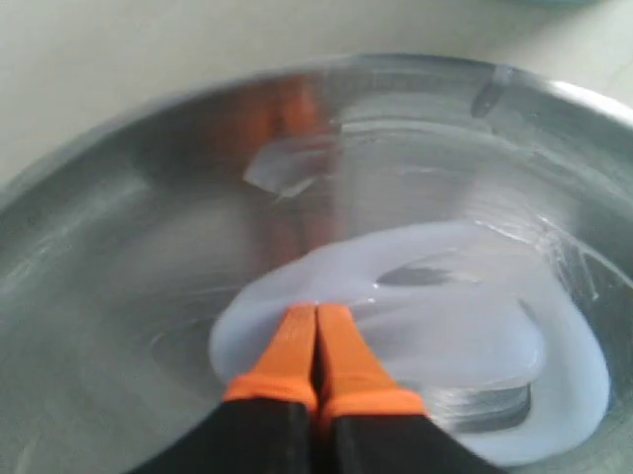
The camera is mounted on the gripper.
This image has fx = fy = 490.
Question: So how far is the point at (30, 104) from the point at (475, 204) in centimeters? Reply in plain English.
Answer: The estimated distance from the point at (475, 204) to the point at (30, 104) is 11.0cm.

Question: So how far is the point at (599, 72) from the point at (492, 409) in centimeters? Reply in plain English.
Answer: The estimated distance from the point at (492, 409) to the point at (599, 72) is 8.8cm.

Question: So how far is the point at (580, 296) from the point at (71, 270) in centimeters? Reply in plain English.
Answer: The estimated distance from the point at (71, 270) to the point at (580, 296) is 12.5cm.

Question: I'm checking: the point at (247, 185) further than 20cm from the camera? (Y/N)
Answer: N

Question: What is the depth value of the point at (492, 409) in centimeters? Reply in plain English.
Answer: Relative to the camera, the point at (492, 409) sits at a depth of 12.8cm.

